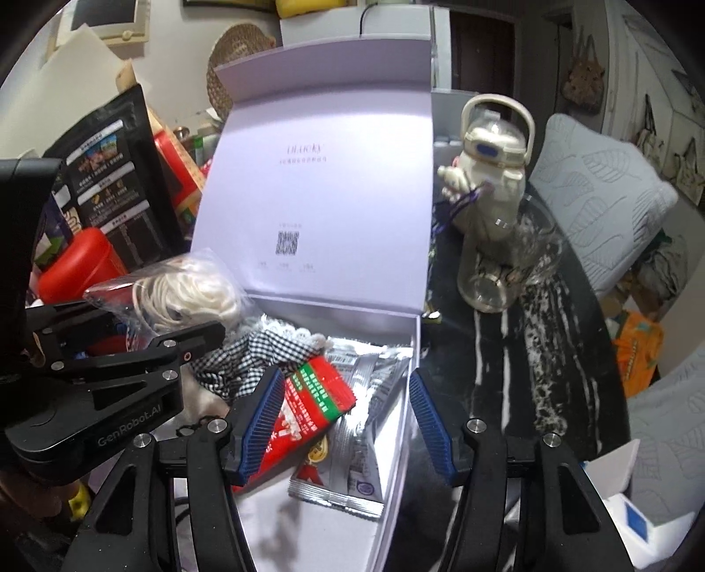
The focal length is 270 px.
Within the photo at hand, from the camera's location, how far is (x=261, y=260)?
0.217 metres

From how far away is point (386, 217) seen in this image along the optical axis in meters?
0.199

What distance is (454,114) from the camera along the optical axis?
36.8 centimetres

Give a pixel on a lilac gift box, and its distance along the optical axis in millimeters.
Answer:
[407, 352], 197 millimeters

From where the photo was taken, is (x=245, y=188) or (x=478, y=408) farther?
(x=245, y=188)

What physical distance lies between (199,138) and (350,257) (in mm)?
480

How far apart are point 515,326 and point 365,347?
6.58 inches

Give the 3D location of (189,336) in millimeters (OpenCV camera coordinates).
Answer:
(-87, 20, 132)

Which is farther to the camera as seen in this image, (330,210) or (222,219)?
(222,219)

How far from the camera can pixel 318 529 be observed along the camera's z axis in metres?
0.140

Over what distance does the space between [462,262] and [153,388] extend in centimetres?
26.8

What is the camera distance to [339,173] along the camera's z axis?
0.680 ft

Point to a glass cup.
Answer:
(507,272)

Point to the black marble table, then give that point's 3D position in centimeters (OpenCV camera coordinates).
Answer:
(551, 373), at (19.9, 7.2, 20.3)

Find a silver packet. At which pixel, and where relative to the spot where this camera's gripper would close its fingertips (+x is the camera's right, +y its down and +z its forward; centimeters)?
[356,458], offset (0.5, 6.2, 1.9)

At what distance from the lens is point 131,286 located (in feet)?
0.434

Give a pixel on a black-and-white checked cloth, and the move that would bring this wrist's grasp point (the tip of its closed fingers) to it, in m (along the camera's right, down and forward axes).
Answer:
(246,356), offset (-0.074, 0.005, 0.057)

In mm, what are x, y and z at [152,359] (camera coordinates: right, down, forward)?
(-87, 27, 97)

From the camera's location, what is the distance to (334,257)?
0.206 meters

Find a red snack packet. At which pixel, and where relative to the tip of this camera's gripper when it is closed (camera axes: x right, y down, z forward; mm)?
(315, 409), offset (-21, 34, 34)

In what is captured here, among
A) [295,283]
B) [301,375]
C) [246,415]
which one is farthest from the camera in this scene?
[295,283]

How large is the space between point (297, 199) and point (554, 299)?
0.312 metres

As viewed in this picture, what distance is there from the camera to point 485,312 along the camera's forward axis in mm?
259
